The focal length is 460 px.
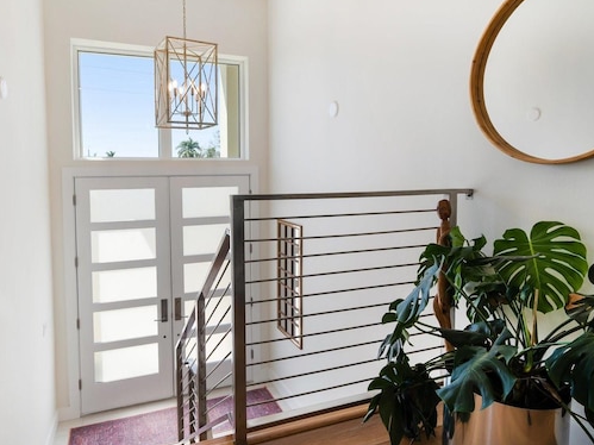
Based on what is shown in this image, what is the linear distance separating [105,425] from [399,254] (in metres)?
3.50

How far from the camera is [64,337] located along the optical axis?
177 inches

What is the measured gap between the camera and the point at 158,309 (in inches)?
189

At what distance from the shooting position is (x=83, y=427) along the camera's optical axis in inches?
175

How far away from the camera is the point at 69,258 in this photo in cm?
445

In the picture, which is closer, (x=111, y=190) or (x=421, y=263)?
(x=421, y=263)

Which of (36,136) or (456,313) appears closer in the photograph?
(456,313)

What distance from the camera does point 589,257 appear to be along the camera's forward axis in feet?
5.31

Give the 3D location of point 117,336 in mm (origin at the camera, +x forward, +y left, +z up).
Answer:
(4699, 1800, -1140)

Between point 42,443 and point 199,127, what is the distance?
2837mm

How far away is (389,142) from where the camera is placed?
9.15 feet

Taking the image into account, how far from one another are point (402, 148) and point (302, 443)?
65.2 inches

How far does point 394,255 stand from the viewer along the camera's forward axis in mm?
2732

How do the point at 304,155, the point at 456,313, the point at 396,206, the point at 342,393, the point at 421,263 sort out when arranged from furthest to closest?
the point at 304,155 > the point at 342,393 > the point at 396,206 > the point at 456,313 > the point at 421,263

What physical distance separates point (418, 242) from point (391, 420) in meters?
1.20

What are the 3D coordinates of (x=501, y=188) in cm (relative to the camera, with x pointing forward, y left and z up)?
(198, -89, 15)

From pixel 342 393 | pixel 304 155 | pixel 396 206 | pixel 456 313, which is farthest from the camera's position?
pixel 304 155

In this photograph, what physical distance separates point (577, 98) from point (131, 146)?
406 centimetres

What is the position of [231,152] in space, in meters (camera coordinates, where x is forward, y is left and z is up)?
(5.04, 0.71, 0.76)

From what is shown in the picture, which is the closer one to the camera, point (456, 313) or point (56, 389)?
point (456, 313)

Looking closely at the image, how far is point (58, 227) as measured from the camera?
4411 millimetres

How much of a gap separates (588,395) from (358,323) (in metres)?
2.13

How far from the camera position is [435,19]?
7.68 feet
